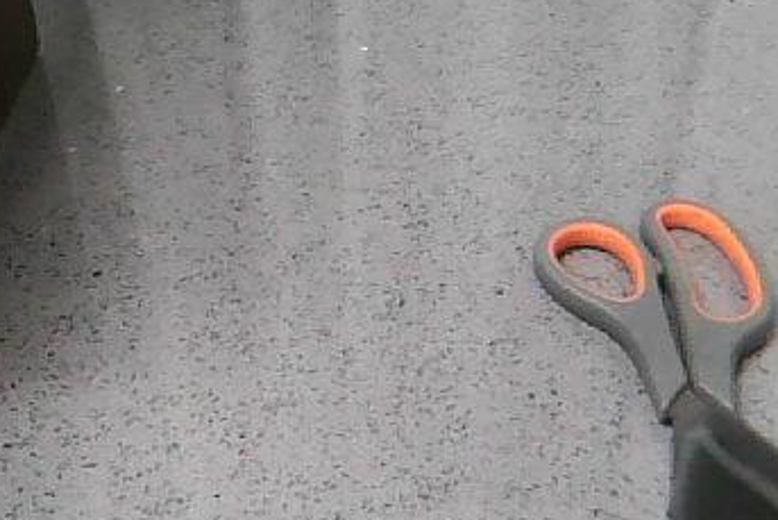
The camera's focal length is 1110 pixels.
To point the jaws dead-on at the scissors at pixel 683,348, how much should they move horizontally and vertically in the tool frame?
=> Move the gripper 4.7 inches to the right and 4.2 inches down.
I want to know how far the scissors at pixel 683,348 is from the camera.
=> It's roughly 14.2 inches from the lens.
